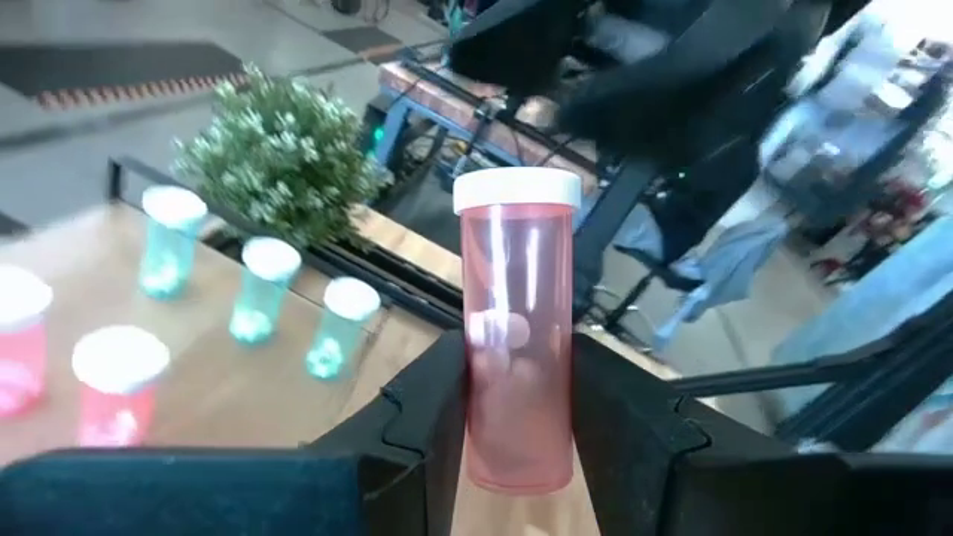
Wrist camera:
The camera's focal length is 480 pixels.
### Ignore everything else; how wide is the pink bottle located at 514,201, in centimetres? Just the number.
2.1

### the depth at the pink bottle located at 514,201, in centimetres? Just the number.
9.4

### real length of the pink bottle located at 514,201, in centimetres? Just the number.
6.5

